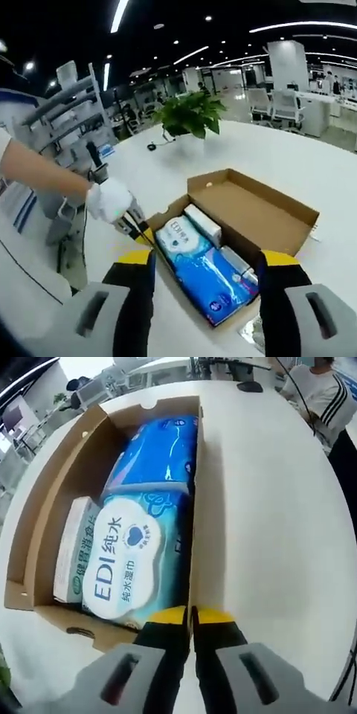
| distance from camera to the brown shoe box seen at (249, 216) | 0.306 m. |
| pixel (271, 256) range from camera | 0.082 m. |
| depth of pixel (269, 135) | 0.785 m. |
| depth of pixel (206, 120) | 0.694 m. |
